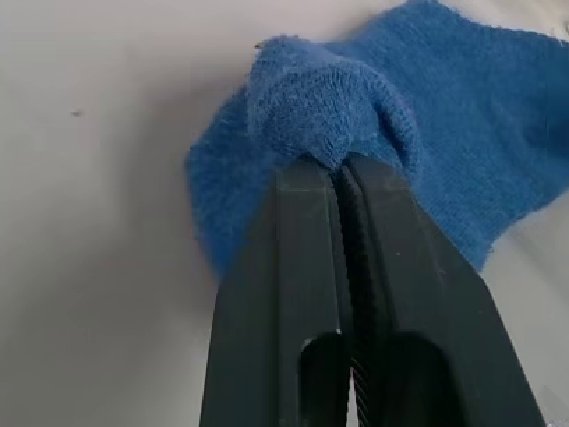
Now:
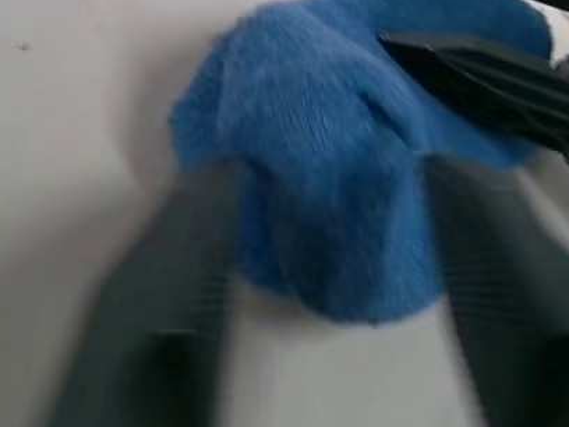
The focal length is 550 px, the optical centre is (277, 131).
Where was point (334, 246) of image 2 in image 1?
moved
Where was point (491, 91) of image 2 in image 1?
moved
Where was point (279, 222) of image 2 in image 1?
moved
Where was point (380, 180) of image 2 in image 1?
moved
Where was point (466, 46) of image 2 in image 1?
moved
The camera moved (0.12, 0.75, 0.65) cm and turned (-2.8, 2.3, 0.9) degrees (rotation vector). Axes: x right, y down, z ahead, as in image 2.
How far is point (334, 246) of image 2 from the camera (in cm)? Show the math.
Same point in image 1: it moved, so can't triangulate
Depth by eye ≈ 10.7 cm
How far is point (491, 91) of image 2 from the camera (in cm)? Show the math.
Same point in image 1: it moved, so can't triangulate
Depth by eye ≈ 16.4 cm
